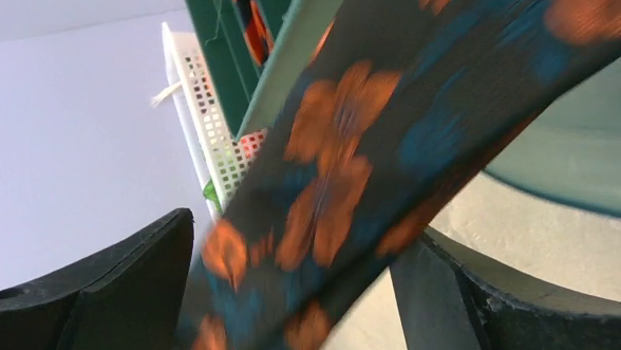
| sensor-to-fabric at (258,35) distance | 32.9 cm. |
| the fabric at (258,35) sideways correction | 2.5 cm to the left. |
